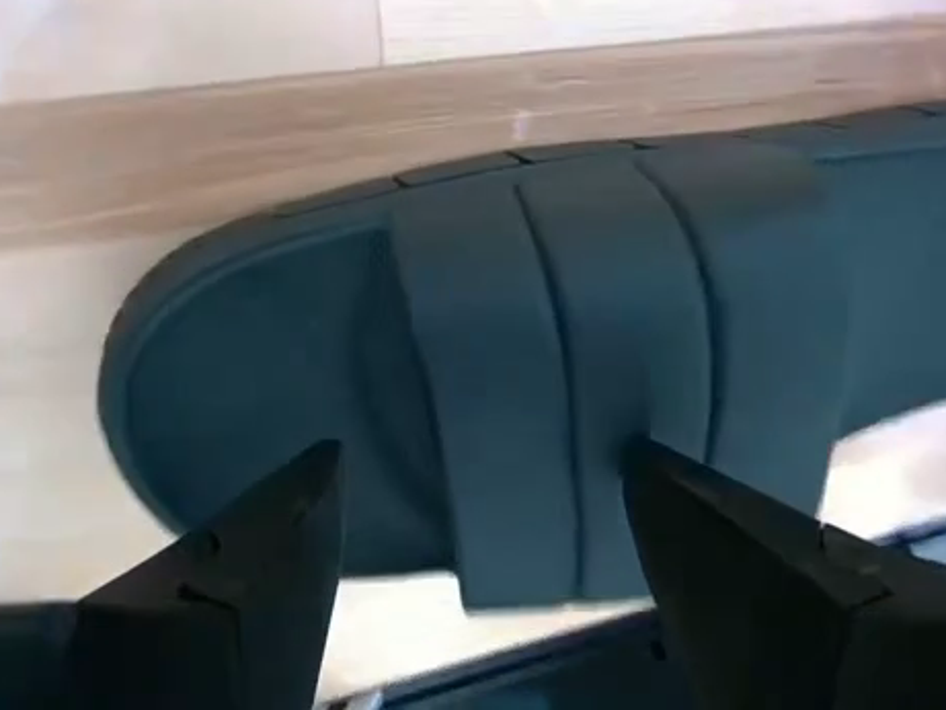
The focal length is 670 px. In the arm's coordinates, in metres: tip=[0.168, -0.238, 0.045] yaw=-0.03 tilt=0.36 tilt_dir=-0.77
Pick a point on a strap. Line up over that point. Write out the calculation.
Strap: at (464, 245)
Where the gripper would land: (474, 435)
Offset right in the image ~ 0.003 m
Offset up in the image ~ 0.028 m
Image right, in the arm's axes = (cos(yaw), sin(yaw)) = (cos(-0.03), sin(-0.03)) = (1.000, -0.030)
Image up, in the arm's axes = (-sin(yaw), cos(yaw)) = (0.030, 1.000)
Move = offset right * image right + offset up * image up = 0.003 * (1.000, -0.030) + 0.028 * (0.030, 1.000) = (0.004, 0.028) m
New position = tip + move = (0.168, -0.238) + (0.004, 0.028) = (0.172, -0.210) m
Distance to move = sqrt(0.004**2 + 0.028**2) = 0.028 m
Lined up to begin with (within 0.02 m)? 0.028 >= 0.02, so no
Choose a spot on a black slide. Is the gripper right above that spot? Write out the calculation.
Black slide: at (723, 292)
Where the gripper would land: (474, 435)
Offset right in the image ~ 0.043 m
Offset up in the image ~ 0.022 m
Image right, in the arm's axes = (cos(yaw), sin(yaw)) = (cos(-0.03), sin(-0.03)) = (1.000, -0.030)
Image up, in the arm's axes = (-sin(yaw), cos(yaw)) = (0.030, 1.000)
Move = offset right * image right + offset up * image up = 0.043 * (1.000, -0.030) + 0.022 * (0.030, 1.000) = (0.044, 0.021) m
New position = tip + move = (0.168, -0.238) + (0.044, 0.021) = (0.212, -0.217) m
Distance to move = sqrt(0.044**2 + 0.021**2) = 0.049 m
Lined up (within 0.02 m)? 0.049 >= 0.02, so no
